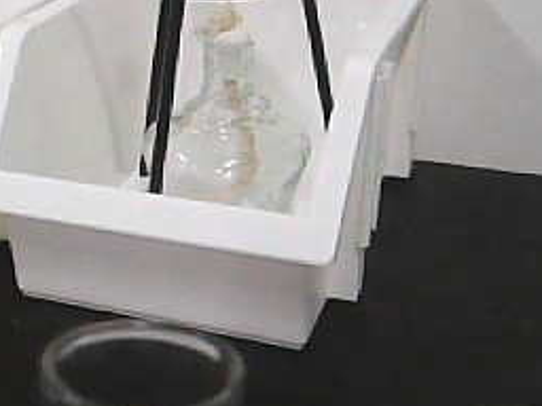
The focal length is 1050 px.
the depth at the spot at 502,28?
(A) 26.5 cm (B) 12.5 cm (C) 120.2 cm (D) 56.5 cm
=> (D) 56.5 cm
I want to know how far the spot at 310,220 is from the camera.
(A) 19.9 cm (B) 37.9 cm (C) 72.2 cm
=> (B) 37.9 cm
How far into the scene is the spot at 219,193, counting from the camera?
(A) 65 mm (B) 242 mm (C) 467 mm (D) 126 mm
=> (C) 467 mm
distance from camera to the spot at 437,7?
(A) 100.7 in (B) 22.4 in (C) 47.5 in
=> (B) 22.4 in
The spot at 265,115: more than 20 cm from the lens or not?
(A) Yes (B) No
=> (A) Yes
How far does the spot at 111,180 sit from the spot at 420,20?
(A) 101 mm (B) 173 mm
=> (B) 173 mm
